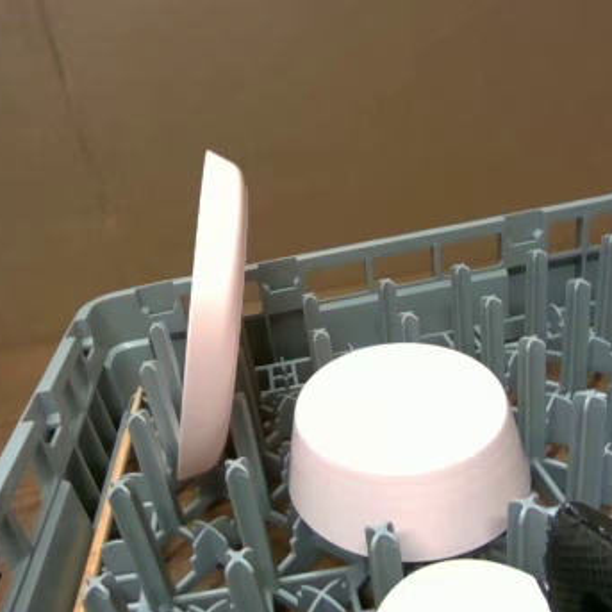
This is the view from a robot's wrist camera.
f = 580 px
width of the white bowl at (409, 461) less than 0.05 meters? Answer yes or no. No
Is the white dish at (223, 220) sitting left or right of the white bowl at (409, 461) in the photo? left
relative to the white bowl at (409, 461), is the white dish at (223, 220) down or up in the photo up
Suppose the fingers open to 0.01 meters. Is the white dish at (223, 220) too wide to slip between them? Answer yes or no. Yes
